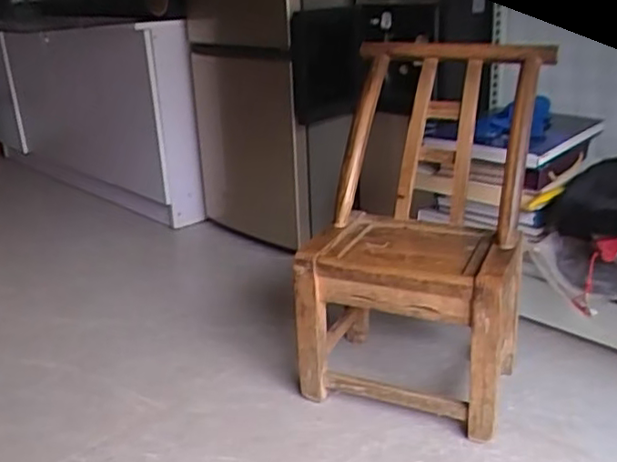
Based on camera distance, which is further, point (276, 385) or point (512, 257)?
point (276, 385)

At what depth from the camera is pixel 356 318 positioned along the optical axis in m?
1.406

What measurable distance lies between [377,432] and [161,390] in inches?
18.97

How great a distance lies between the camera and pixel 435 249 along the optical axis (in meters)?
1.212

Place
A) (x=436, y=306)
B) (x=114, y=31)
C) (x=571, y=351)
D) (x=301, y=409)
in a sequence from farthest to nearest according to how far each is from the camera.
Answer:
1. (x=114, y=31)
2. (x=571, y=351)
3. (x=301, y=409)
4. (x=436, y=306)

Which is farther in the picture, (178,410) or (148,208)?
(148,208)

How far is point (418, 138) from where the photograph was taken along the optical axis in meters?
1.169

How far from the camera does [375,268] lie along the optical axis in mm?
1152

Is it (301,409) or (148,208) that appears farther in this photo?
(148,208)

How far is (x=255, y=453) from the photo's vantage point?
1174 mm

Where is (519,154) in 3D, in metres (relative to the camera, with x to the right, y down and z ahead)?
(0.366, -0.134, 1.110)

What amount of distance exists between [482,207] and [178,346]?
0.791 meters

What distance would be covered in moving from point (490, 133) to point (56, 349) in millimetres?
1141

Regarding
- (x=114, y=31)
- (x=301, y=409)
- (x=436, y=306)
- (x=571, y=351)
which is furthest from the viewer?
(x=114, y=31)

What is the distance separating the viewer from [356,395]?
4.155 feet

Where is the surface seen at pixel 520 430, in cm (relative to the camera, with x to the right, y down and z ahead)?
(38.5, 36.3, 116.2)

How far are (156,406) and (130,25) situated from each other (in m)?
1.146

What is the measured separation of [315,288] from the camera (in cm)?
118.7

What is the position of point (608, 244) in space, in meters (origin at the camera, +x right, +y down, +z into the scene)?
(0.577, 0.025, 1.230)

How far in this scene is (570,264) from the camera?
4.268 feet

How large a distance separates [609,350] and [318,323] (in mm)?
655

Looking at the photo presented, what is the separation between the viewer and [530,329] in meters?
1.462

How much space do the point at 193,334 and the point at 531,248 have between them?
2.754 feet
